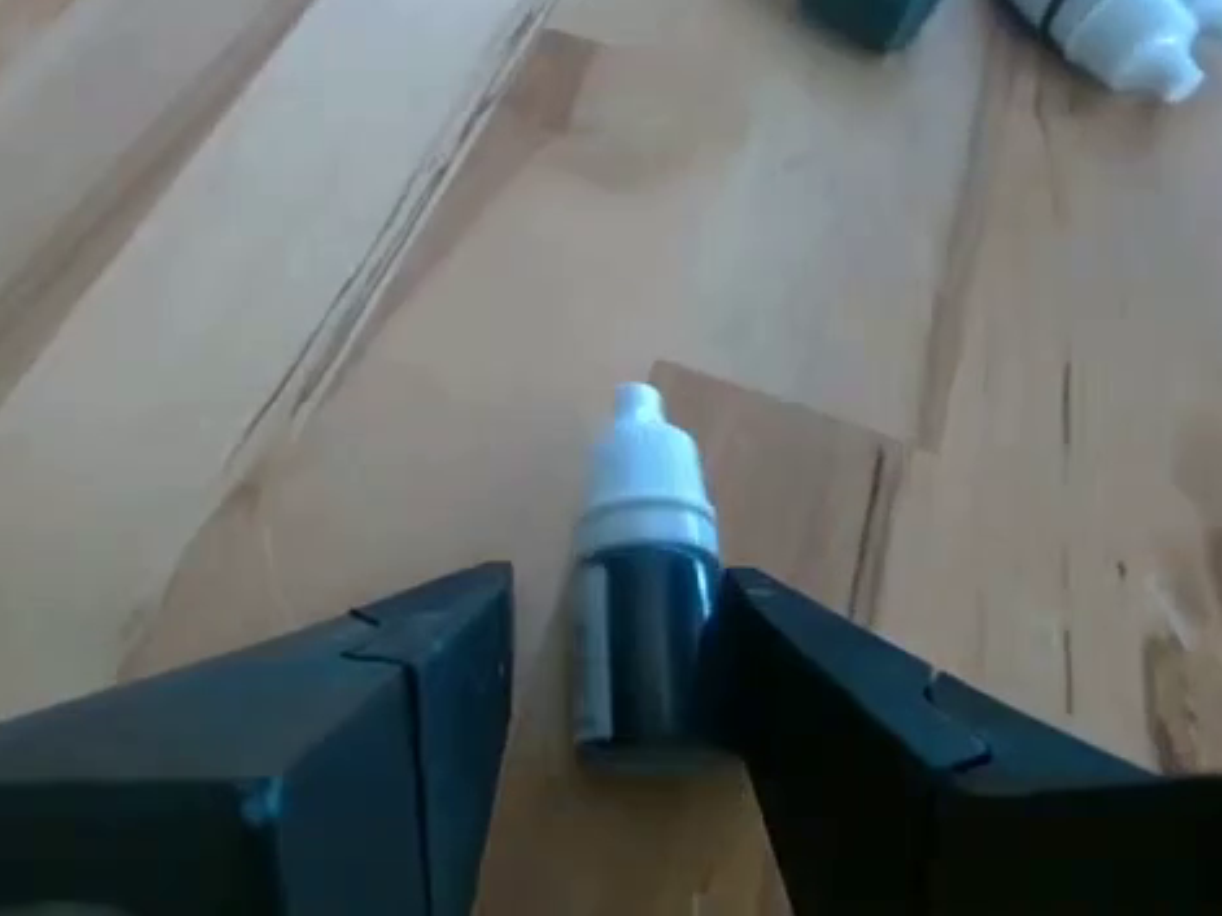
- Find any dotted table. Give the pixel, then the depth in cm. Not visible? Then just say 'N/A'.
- N/A
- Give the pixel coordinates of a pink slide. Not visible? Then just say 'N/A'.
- N/A
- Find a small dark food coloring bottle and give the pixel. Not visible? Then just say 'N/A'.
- column 639, row 605
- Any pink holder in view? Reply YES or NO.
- NO
